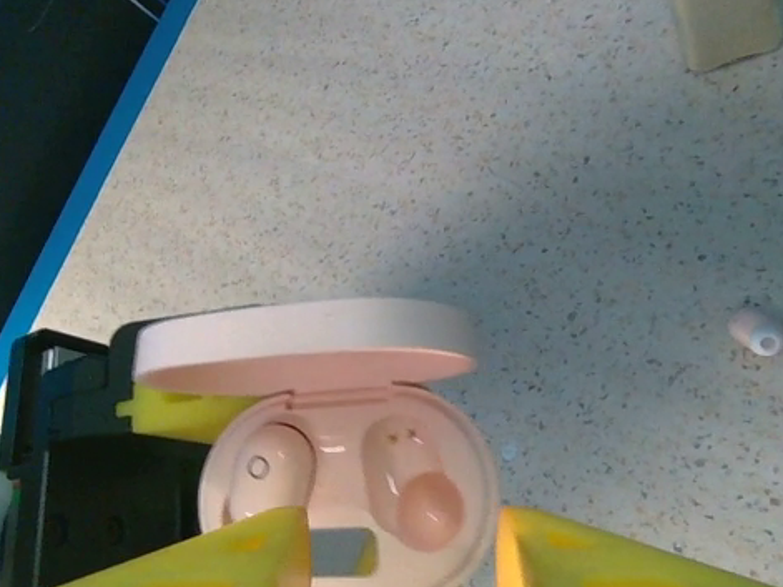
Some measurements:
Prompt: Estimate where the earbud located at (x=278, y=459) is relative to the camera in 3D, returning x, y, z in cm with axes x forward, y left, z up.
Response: (12.2, 2.2, -3.0)

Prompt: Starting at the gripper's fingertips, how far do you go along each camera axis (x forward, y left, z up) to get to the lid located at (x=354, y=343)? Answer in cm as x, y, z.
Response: (0.2, 0.7, 2.8)

